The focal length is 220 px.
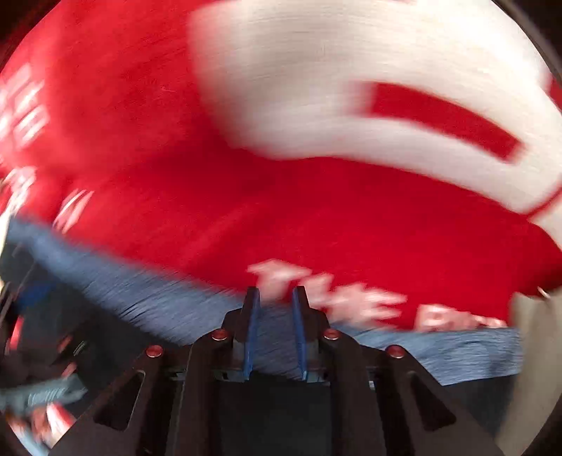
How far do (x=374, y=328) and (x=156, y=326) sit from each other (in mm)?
146

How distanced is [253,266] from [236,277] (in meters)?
0.013

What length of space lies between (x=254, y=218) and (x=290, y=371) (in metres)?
0.099

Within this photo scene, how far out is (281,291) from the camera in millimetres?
129

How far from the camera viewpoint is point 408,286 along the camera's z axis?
0.399ft

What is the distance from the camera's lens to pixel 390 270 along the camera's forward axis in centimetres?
12.6

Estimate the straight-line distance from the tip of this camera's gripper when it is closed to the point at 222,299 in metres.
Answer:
0.036

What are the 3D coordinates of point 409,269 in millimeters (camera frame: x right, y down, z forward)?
(88, 21, 125)

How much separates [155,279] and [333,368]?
0.433 feet

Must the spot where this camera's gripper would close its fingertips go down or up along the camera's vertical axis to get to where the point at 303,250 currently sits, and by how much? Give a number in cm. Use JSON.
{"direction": "up", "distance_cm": 2.9}

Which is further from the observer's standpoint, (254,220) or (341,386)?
(254,220)

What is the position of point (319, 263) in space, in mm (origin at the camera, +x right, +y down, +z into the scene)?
(26, 15, 132)

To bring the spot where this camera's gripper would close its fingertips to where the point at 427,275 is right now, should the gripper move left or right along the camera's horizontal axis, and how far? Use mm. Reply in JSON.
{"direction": "right", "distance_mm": 102}

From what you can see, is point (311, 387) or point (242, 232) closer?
point (311, 387)

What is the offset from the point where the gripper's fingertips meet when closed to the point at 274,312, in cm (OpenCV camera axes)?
(-0.3, 0.8, -0.4)

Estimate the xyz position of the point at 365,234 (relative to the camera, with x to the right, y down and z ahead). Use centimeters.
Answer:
(5.8, -0.3, 13.4)

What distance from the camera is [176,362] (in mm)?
64

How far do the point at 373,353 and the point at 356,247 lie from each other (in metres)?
0.077

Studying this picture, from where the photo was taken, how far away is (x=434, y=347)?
0.105 m

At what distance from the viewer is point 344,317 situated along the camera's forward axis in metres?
0.120

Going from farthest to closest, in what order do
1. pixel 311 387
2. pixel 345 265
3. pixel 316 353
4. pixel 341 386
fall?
1. pixel 345 265
2. pixel 311 387
3. pixel 316 353
4. pixel 341 386

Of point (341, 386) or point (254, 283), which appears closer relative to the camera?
point (341, 386)

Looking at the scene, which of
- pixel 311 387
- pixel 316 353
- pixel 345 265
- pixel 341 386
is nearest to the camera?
pixel 341 386

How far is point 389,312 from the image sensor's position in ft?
0.389

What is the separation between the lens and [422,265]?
0.124 metres

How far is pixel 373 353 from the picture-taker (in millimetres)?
67

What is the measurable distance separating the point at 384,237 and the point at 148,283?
0.169 m
